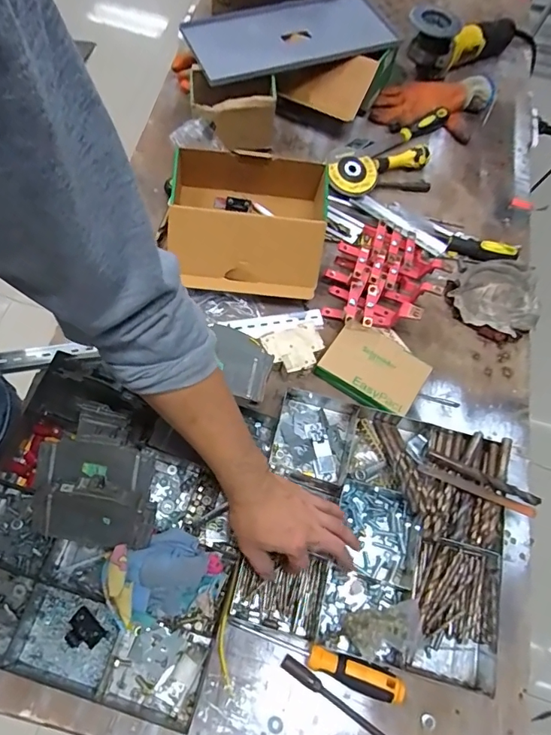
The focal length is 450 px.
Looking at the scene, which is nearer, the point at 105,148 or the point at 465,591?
the point at 105,148

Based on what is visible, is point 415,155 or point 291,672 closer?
point 291,672

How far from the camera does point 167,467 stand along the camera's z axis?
1.882 ft

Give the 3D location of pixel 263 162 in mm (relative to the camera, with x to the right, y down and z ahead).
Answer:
(-23, -303, 707)

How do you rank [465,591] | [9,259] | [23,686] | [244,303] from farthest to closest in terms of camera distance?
[244,303] → [465,591] → [23,686] → [9,259]

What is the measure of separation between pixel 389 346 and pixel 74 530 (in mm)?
480

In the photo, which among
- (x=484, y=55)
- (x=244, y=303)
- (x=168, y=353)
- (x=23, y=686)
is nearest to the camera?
(x=168, y=353)

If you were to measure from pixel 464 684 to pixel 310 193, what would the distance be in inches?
27.61

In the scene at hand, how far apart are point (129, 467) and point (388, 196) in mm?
665

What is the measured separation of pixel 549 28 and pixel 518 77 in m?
1.66

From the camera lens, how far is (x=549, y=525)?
1.41 m

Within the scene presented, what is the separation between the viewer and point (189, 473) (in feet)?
1.88

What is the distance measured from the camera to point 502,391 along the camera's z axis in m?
0.70

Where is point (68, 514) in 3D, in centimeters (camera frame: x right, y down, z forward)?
(-22.2, 15.8, 44.8)

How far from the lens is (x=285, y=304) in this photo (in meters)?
0.72

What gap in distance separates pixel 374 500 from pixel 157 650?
0.32 meters

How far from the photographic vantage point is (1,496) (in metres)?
0.52

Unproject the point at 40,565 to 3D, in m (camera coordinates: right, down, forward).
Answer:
(-0.283, 0.240, 0.496)

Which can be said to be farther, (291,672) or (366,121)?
(366,121)

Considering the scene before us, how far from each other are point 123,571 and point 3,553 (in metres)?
0.18

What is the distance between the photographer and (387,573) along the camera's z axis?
55.4 cm

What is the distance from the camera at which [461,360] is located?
2.357ft

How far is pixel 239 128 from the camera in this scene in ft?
2.55
